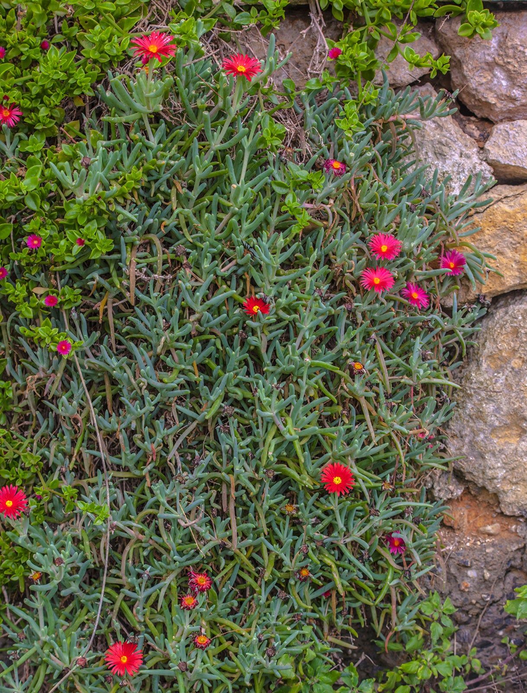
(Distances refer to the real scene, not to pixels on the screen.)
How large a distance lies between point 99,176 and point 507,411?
5.09 feet

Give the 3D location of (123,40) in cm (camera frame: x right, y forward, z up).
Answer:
(-43, 192, 94)

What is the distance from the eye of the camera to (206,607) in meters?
1.88

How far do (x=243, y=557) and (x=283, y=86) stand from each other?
5.09 feet

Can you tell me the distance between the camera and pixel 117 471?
195 centimetres

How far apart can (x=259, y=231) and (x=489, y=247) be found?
849mm

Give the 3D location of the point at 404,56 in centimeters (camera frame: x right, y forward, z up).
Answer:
(47, 209, 97)

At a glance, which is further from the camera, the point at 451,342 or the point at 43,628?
the point at 451,342

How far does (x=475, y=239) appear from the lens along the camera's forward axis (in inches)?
88.5

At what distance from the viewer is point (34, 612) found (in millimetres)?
1903

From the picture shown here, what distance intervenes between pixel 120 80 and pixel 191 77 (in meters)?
0.22

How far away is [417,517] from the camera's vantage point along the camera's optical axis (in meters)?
2.13

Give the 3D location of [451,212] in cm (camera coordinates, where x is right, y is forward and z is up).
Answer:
(66, 219, 47)

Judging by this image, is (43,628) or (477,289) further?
(477,289)

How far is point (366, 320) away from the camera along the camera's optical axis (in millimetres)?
2070

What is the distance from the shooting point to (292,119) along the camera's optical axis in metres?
2.12

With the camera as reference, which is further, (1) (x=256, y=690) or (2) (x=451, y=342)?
(2) (x=451, y=342)

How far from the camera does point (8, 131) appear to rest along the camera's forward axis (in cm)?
193

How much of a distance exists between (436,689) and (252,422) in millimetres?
1128

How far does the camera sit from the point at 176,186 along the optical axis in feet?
6.39

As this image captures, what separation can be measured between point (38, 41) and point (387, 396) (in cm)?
157
